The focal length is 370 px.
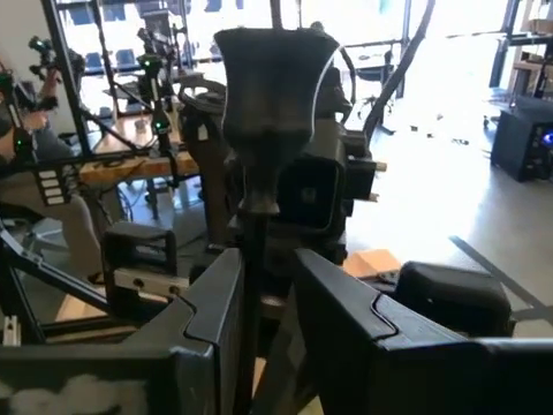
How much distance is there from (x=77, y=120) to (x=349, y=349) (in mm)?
1930

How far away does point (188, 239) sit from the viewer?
7.873 feet

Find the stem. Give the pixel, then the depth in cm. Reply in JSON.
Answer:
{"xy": [256, 259], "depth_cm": 10.9}

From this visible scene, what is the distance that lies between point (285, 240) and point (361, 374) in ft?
0.38

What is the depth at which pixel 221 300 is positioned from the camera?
0.07 meters

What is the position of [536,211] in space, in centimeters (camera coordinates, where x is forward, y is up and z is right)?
(283.7, -2.8, 184.9)

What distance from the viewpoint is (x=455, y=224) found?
2727 millimetres

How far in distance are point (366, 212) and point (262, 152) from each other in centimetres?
294.4

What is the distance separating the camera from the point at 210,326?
6.2 centimetres

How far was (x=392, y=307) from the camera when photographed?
73 mm

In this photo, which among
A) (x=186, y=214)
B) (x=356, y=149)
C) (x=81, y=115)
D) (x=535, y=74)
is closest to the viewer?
(x=356, y=149)

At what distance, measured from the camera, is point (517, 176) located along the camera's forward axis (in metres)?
3.23

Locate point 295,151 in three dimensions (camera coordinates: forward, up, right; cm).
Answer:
(10.4, 1.5, 0.5)

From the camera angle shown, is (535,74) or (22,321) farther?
(535,74)

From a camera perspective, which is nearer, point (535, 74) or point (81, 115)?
point (81, 115)

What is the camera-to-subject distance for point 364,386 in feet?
0.22

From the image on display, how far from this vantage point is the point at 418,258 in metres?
2.35

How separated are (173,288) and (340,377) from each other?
0.13m
